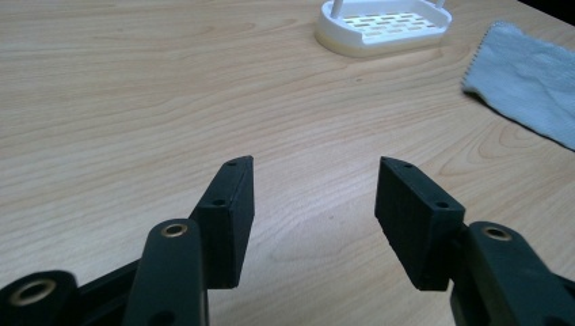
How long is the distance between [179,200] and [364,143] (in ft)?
0.412

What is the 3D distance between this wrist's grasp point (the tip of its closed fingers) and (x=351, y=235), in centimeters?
6.0

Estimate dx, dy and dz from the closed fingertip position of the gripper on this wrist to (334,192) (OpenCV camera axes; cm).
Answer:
(1.8, 1.1, 6.1)

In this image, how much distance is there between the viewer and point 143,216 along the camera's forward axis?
0.144m

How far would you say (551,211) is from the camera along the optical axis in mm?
192

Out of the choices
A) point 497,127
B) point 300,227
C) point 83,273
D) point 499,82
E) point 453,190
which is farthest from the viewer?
point 499,82

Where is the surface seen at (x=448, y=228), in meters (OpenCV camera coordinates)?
(0.039, 0.016, 0.071)

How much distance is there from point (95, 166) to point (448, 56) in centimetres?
34.0

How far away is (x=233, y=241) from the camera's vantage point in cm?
7.5

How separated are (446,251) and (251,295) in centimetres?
8.7

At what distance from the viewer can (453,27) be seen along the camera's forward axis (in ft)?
1.225

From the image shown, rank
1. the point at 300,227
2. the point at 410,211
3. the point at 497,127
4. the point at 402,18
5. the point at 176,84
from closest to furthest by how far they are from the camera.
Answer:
the point at 410,211 < the point at 300,227 < the point at 176,84 < the point at 497,127 < the point at 402,18

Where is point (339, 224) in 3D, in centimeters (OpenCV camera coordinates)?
(2.9, 3.4, 16.0)

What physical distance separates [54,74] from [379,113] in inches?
9.16

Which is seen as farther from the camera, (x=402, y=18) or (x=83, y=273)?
(x=402, y=18)

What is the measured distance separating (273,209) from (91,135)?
0.375 ft

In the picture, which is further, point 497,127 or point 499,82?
point 499,82

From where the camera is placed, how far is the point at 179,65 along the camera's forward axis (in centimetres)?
22.6

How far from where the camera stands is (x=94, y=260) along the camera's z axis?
127mm

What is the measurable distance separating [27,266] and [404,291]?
0.168 meters

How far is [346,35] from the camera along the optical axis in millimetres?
265

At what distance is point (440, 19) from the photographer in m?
0.331

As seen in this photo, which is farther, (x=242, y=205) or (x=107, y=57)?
(x=107, y=57)

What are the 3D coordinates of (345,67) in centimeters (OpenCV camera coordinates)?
(5.3, -8.6, 26.5)

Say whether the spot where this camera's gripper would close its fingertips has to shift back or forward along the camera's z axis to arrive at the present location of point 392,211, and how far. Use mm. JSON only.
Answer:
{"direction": "back", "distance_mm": 21}

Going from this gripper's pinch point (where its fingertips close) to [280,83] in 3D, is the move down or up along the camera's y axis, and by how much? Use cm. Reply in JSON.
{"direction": "up", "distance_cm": 6.9}

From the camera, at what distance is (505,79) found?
0.970 ft
